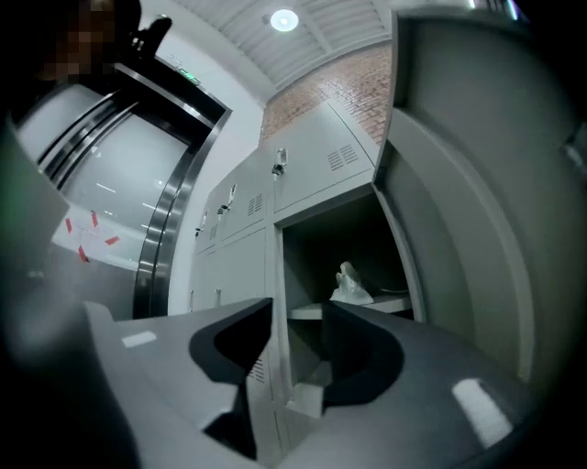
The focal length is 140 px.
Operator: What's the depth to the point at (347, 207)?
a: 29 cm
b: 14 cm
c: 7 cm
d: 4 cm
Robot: a: 29 cm
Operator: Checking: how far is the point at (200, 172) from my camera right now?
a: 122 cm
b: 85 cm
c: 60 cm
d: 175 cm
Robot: b: 85 cm
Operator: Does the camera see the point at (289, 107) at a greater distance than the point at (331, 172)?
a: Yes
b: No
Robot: a: Yes
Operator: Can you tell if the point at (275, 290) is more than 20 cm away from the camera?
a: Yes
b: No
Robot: a: Yes
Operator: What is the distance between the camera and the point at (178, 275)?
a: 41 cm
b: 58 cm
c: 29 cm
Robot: b: 58 cm
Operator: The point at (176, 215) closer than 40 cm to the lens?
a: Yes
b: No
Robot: b: No
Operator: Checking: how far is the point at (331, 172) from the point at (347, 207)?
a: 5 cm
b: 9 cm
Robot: b: 9 cm
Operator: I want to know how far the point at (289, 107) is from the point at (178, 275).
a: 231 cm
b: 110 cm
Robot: a: 231 cm
